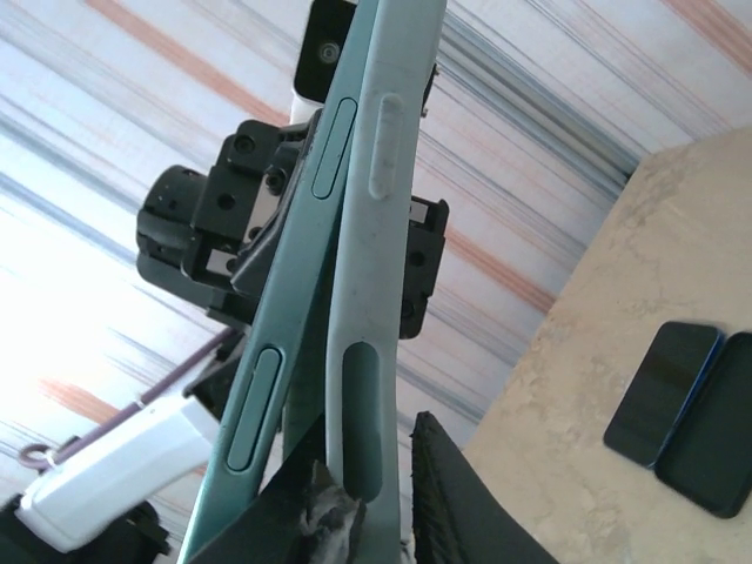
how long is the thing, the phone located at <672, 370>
0.144 m.
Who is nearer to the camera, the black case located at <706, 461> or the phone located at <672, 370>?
The black case.
